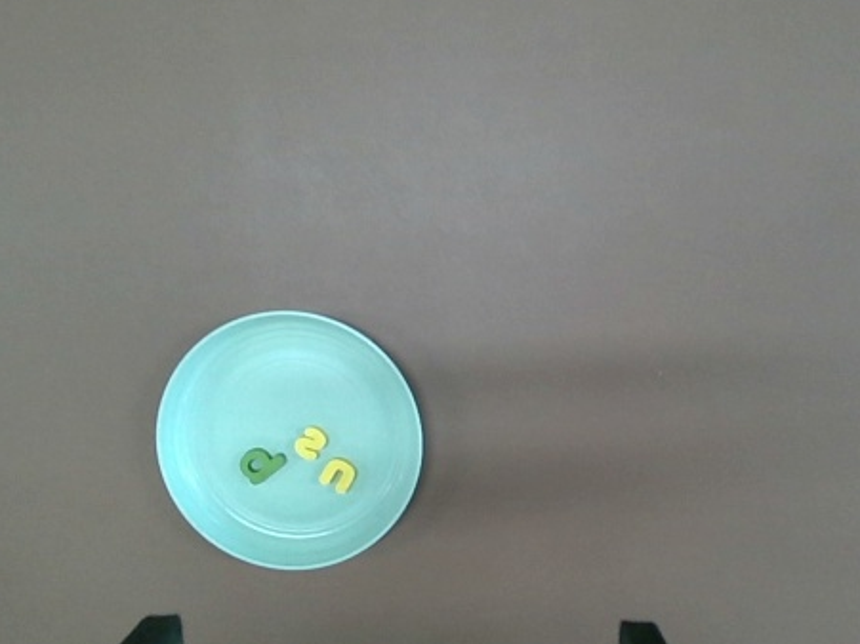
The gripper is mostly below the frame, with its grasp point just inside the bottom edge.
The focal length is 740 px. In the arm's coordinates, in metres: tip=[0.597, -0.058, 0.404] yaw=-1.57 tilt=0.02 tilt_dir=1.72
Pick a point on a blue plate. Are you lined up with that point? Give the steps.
Blue plate: at (288, 429)
Going straight down, the gripper lands at: (447, 385)
Error right in the image: about -0.122 m
Error up in the image: about -0.032 m
Image right, in the arm's axes = (cos(yaw), sin(yaw)) = (cos(-1.57), sin(-1.57)) = (0.001, -1.000)
Image up, in the arm's axes = (-sin(yaw), cos(yaw)) = (1.000, 0.001)
Move = error right * image right + error up * image up = -0.122 * (0.001, -1.000) + (-0.032) * (1.000, 0.001) = (-0.032, 0.122) m
Target = tip + move = (0.597, -0.058) + (-0.032, 0.122) = (0.565, 0.064) m
Distance to move = sqrt((-0.032)^2 + 0.122^2) = 0.126 m
Lined up (within 0.02 m)? 0.126 >= 0.02, so no
